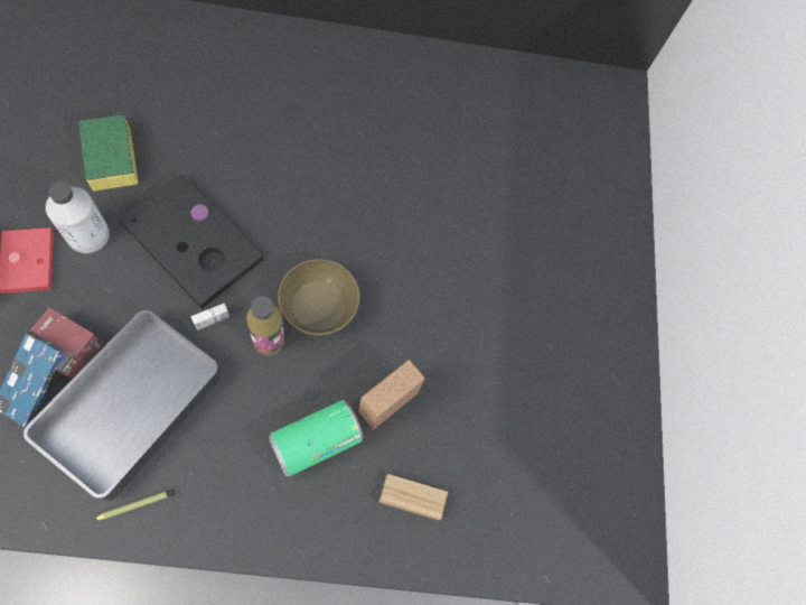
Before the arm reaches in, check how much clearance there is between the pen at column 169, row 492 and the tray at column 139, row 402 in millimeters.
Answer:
14
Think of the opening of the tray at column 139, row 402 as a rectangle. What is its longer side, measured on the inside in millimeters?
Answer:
233
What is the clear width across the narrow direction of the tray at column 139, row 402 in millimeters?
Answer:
142
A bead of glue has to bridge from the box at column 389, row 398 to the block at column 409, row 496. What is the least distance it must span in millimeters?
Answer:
70
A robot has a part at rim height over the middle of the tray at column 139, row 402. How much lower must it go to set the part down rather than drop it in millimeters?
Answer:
39
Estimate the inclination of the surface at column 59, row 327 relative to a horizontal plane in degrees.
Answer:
0
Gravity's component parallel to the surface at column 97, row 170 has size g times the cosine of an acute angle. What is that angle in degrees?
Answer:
88
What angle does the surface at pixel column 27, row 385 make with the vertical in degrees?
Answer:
59
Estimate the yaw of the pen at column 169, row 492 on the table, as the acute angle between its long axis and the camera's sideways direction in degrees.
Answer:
20
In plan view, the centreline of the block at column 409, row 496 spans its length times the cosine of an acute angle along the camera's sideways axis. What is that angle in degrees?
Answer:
16
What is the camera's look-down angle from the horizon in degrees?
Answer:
68
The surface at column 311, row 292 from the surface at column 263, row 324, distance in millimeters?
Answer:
164
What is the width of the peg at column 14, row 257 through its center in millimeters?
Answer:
16
